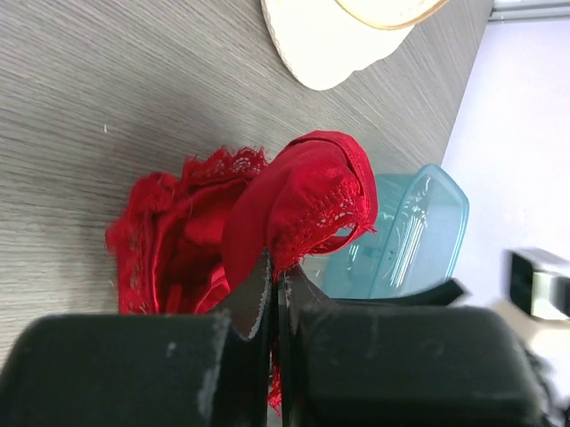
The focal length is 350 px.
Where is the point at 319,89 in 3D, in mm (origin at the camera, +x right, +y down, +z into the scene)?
(30, -112, 309)

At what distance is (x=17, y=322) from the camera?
0.176 meters

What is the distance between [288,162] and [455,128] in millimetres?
758

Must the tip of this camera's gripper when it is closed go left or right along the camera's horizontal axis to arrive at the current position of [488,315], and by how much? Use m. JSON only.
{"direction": "right", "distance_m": 0.024}

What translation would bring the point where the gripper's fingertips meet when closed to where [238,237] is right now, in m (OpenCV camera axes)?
(-0.017, -0.009, 0.003)

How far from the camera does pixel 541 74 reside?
695 millimetres

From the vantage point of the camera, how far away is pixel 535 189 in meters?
0.672

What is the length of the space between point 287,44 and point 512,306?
0.253 m

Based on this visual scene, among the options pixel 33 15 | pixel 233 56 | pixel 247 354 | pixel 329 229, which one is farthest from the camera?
pixel 233 56

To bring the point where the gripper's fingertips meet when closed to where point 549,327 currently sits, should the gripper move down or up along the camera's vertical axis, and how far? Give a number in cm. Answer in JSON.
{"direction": "down", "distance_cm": 5.5}

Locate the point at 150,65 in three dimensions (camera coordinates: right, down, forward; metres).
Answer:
(-0.076, -0.084, 0.194)

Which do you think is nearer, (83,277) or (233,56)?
(83,277)

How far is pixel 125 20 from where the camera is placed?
0.584 feet

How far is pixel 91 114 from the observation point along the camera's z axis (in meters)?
0.177

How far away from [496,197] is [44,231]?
769 mm

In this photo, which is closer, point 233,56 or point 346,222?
point 346,222

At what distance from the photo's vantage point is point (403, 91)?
0.460m

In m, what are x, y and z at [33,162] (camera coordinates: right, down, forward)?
(-0.119, -0.025, 0.163)

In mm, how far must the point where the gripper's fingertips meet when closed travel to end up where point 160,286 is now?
78

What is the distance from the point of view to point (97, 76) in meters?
0.175

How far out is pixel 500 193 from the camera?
0.706m

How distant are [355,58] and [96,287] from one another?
0.836 feet

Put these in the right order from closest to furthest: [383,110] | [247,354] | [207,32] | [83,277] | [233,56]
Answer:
[247,354] → [83,277] → [207,32] → [233,56] → [383,110]

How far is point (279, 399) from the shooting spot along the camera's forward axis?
0.099 metres

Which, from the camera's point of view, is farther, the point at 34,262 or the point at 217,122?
the point at 217,122

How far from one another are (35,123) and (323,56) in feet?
0.655

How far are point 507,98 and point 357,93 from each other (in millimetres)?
536
